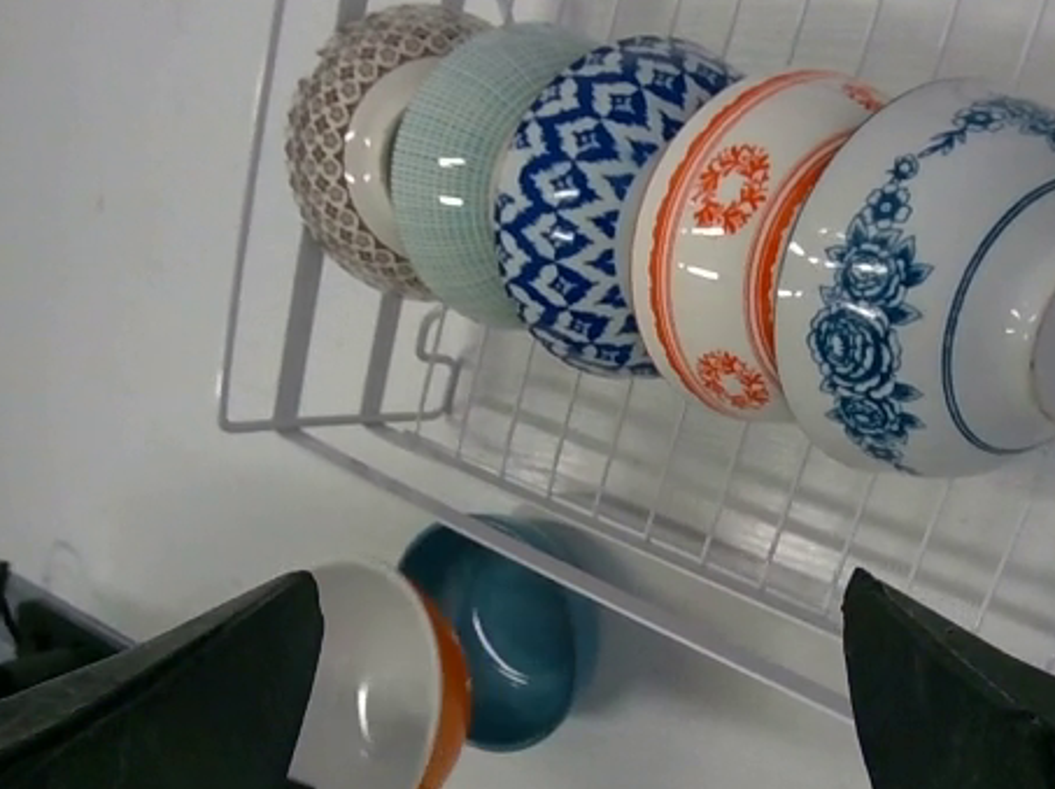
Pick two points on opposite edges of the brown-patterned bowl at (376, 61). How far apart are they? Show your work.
Actual size: about 10.0 cm
Edges: (345, 267), (402, 6)
Size in pixels = sqrt((402 - 345)^2 + (267 - 6)^2) = 267 px
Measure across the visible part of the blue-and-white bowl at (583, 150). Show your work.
Actual size: about 10.5 cm
Edges: (554, 356), (640, 39)
Size in pixels = sqrt((640 - 554)^2 + (356 - 39)^2) = 328 px
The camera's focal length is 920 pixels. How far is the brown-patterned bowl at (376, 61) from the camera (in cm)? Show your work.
Distance from the camera = focal length * actual size / size in pixels = 920 * 10.0 / 267 = 34.5 cm
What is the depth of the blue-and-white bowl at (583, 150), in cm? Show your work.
Distance from the camera = focal length * actual size / size in pixels = 920 * 10.5 / 328 = 29.5 cm
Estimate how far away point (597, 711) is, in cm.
46.1
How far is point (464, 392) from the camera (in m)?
0.481
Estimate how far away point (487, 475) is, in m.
0.415
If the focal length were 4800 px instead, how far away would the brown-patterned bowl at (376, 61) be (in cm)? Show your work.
Distance from the camera = focal length * actual size / size in pixels = 4800 * 10.0 / 267 = 179.8 cm
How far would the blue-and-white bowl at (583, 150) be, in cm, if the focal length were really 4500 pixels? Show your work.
Distance from the camera = focal length * actual size / size in pixels = 4500 * 10.5 / 328 = 144.1 cm
